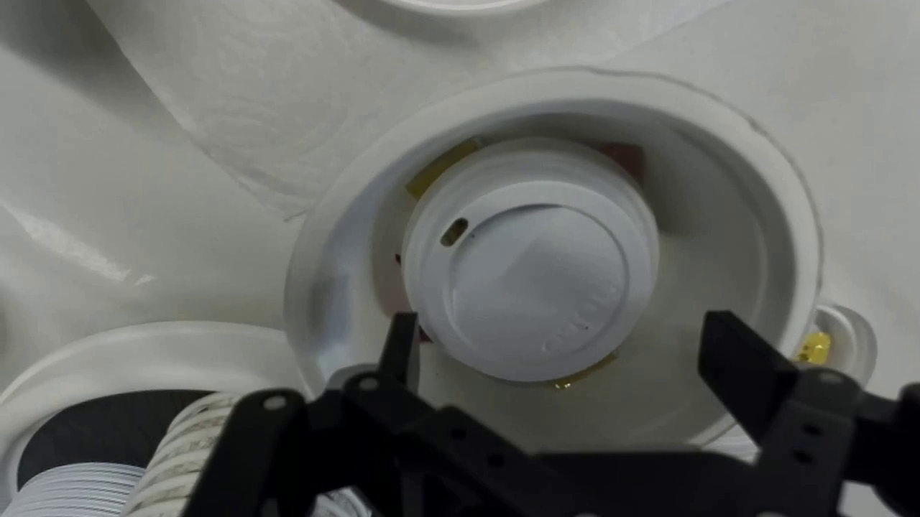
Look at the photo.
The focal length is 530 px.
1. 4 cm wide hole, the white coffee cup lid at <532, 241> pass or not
Nope
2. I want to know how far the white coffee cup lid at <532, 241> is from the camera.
It's roughly 0.168 m from the lens.
